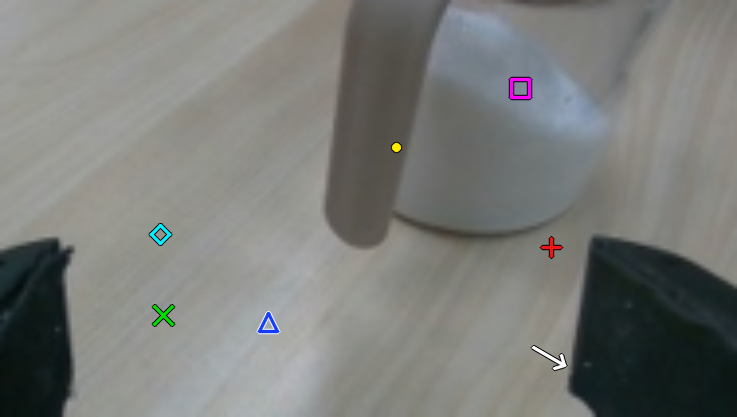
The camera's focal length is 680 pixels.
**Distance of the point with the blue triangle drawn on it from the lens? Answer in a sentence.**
From the lens, the point with the blue triangle drawn on it is about 7.0 in away.

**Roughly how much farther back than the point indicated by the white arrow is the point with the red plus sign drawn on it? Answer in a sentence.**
Behind the point indicated by the white arrow, at a greater camera distance, sits the point with the red plus sign drawn on it, by 1.1 in.

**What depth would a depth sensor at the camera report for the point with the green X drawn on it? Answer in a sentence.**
The camera sees the point with the green X drawn on it at a depth of 6.9 in.

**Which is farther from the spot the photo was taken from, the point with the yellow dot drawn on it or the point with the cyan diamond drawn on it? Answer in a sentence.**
Of the pair the point with the yellow dot drawn on it and the point with the cyan diamond drawn on it, the one farther out is the point with the cyan diamond drawn on it.

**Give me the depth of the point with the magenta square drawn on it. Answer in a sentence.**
From where the picture was taken, the point with the magenta square drawn on it is about 6.8 in away.

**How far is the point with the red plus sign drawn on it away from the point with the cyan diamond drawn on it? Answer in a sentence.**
From the point with the red plus sign drawn on it to the point with the cyan diamond drawn on it it is 4.6 in.

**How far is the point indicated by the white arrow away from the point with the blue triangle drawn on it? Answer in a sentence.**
Between the point indicated by the white arrow and the point with the blue triangle drawn on it, the distance is 3.0 in.

